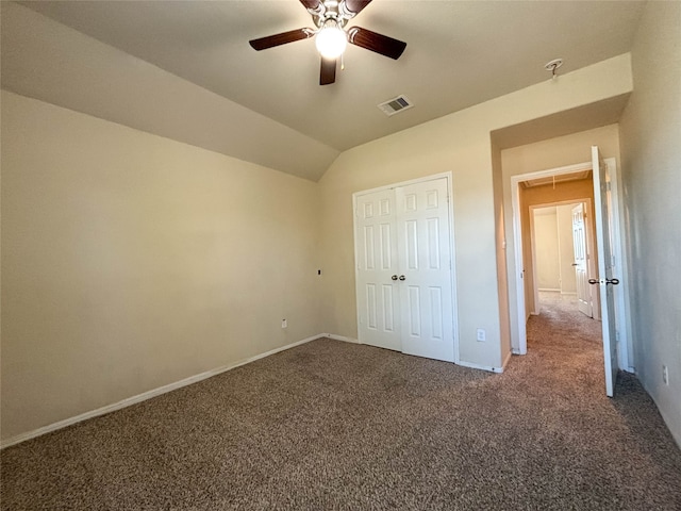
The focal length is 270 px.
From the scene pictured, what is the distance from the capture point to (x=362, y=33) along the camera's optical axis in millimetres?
1617

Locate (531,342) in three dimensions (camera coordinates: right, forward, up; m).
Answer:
(2.65, 3.81, -1.20)

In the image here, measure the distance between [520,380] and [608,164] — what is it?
2415 millimetres

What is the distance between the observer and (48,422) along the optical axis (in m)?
2.17

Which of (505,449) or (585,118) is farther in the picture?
(585,118)

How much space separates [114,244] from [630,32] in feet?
14.9

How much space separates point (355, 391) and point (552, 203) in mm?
5303

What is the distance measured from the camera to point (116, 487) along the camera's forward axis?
63.0 inches

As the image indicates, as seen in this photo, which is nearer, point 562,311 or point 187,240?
point 187,240

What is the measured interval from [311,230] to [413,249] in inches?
68.7

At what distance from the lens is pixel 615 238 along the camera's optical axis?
2875 mm

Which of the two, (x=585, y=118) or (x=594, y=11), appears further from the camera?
(x=585, y=118)

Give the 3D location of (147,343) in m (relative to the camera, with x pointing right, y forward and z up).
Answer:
(-1.90, 2.70, -0.86)

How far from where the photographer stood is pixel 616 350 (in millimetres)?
2703

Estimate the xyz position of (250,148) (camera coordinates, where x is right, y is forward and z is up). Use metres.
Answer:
(-1.12, 3.43, 1.34)

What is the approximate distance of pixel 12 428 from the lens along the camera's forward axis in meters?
2.03

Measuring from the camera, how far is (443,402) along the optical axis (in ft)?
7.69

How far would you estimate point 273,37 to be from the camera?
1644 mm

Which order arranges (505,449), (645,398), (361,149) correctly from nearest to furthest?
(505,449), (645,398), (361,149)

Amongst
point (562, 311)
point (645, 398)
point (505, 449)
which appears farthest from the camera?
point (562, 311)

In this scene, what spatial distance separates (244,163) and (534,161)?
143 inches

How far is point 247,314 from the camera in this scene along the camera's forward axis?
11.6ft

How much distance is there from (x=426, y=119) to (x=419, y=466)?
3.35 m
